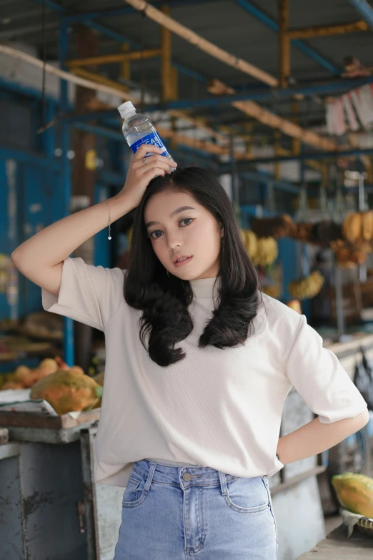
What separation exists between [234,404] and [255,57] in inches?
250

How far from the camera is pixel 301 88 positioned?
452 centimetres

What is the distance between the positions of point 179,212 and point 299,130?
580 cm

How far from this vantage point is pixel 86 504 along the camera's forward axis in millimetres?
2777

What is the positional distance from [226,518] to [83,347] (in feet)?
14.7

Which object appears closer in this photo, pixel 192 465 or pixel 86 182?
pixel 192 465

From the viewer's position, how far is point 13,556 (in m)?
2.74

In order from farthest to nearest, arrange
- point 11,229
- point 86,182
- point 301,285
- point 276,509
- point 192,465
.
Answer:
point 301,285, point 11,229, point 86,182, point 276,509, point 192,465

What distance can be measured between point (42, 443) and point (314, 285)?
6646mm

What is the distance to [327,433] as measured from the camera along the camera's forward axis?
6.11 feet

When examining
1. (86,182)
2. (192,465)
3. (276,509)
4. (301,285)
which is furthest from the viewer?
(301,285)

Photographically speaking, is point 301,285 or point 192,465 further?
point 301,285

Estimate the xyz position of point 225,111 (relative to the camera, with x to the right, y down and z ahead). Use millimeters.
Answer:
(510, -2210, 9125)

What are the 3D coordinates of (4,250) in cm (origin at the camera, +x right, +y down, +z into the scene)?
(-190, -31, 726)

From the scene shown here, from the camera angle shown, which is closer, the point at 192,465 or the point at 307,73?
the point at 192,465

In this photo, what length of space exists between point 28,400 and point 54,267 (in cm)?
126

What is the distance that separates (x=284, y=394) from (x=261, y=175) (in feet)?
28.1

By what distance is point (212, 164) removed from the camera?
9.56m

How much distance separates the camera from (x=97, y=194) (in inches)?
343

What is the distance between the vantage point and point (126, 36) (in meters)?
6.52

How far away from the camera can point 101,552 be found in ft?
9.07

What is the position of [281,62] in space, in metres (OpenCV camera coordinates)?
(0.69, -1.59, 5.11)

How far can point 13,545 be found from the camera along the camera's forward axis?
274 cm
